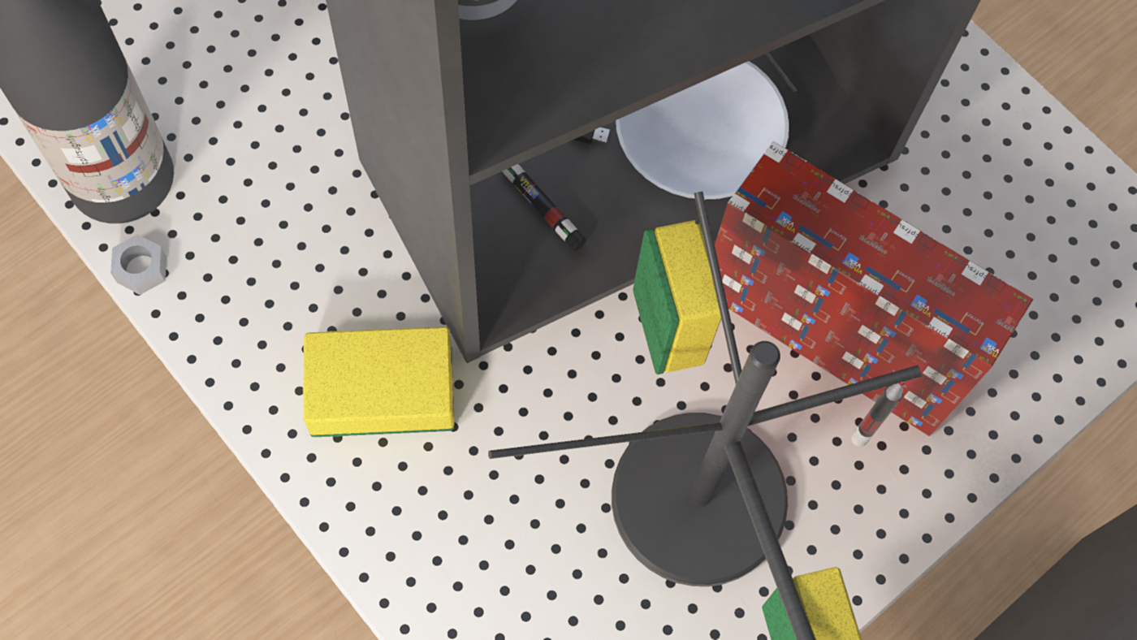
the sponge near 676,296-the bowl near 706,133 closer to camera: the sponge
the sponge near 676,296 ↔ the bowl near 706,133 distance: 35.8 cm
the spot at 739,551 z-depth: 109.2 cm
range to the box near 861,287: 101.7 cm
